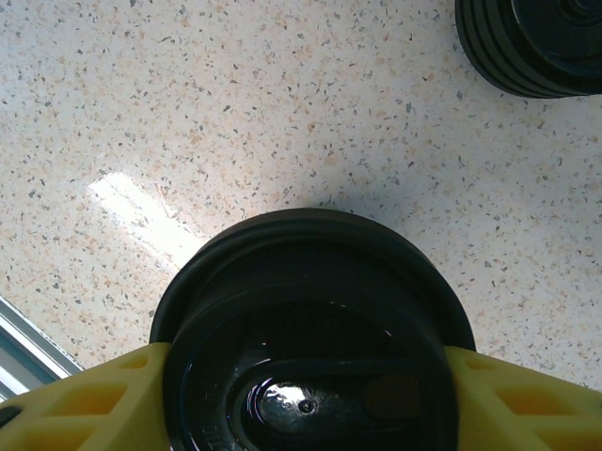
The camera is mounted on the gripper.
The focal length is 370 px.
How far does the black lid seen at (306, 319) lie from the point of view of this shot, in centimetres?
7.7 centimetres
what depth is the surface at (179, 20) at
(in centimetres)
19.2 centimetres
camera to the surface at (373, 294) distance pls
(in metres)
0.074 metres
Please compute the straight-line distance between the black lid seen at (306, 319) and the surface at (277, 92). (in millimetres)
151 millimetres
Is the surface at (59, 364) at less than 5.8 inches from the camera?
no
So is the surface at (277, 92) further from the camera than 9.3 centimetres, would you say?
yes
